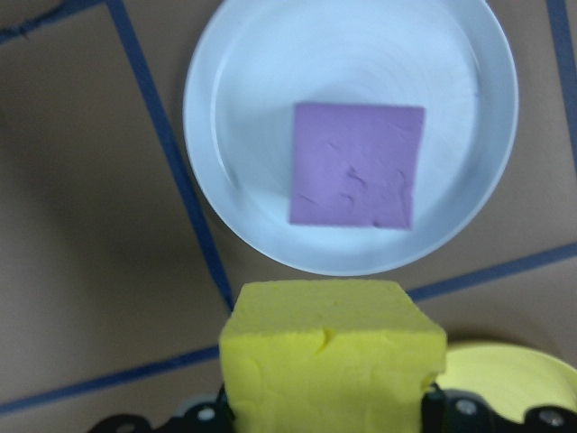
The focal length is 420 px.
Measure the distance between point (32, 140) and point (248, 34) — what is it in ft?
0.498

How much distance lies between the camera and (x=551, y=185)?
263 millimetres

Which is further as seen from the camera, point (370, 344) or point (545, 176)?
point (545, 176)

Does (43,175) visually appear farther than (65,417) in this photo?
No

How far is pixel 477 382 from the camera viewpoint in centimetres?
29.1

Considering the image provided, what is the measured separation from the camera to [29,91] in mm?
256

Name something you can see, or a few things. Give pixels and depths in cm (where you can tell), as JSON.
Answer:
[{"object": "yellow foam block", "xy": [334, 351], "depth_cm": 11.5}, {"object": "held block", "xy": [331, 370], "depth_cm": 11.6}, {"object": "purple block", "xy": [357, 163]}]

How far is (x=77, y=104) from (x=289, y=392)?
226 mm

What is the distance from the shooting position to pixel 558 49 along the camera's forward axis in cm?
24.4

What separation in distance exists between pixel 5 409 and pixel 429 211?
13.33 inches

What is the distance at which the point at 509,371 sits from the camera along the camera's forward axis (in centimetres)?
28.7

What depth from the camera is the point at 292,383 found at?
0.116 metres

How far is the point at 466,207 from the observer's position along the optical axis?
258mm

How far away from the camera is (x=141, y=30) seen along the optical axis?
9.70 inches

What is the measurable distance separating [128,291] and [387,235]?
6.98 inches

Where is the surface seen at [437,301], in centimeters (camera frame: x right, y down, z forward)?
(9.9, 5.8, 28.3)

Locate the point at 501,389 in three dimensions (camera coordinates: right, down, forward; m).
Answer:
(0.147, 0.121, 0.291)

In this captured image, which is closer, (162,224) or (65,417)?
(162,224)
